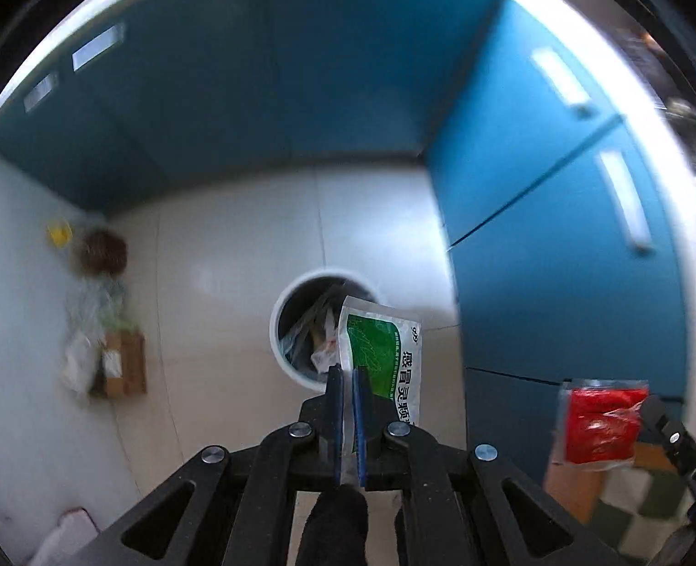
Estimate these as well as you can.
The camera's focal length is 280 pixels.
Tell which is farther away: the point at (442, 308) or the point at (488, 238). The point at (442, 308).
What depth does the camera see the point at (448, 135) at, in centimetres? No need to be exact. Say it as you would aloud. Sixty-five centimetres.
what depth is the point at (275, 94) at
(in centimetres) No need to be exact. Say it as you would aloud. Fifty-four centimetres.
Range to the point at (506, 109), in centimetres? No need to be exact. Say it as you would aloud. Forty centimetres.
